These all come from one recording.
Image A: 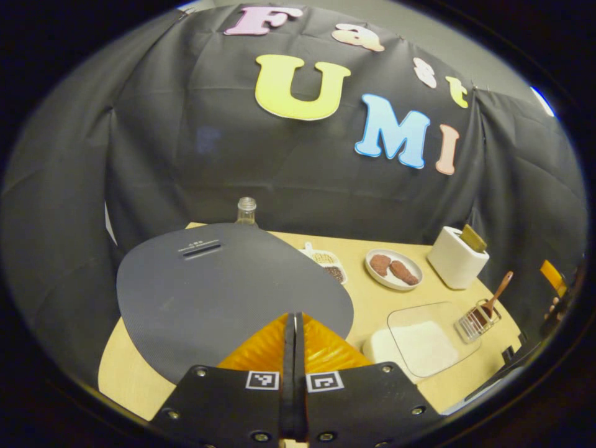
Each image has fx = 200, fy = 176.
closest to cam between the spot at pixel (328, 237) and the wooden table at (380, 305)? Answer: The wooden table at (380, 305).
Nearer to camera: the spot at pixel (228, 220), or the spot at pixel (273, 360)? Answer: The spot at pixel (273, 360).
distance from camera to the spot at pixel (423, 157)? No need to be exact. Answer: 76 cm.
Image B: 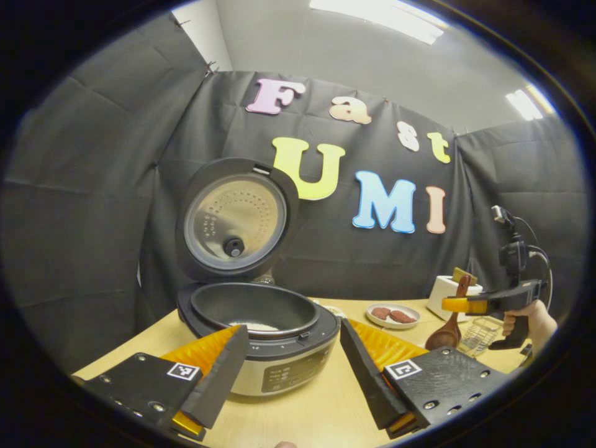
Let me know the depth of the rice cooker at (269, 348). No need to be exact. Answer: 19 cm.
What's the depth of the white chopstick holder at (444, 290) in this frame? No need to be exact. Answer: 60 cm.
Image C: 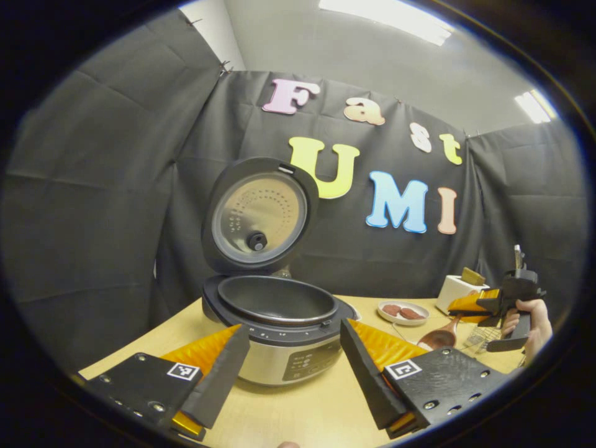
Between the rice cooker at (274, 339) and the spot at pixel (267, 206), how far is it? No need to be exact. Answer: 29 cm.
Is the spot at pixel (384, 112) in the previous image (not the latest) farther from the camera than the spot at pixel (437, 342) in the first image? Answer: Yes.
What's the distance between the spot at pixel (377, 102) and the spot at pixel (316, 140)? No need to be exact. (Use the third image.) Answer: 57 cm.
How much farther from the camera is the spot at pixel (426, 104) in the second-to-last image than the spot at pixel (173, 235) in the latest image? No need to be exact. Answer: 40 cm.
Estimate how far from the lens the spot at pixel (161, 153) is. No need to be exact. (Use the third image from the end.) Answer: 52 cm.
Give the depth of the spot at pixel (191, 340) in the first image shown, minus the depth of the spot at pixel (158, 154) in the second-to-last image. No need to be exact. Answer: -53 cm.
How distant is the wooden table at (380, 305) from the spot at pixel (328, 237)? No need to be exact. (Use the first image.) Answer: 43 cm.
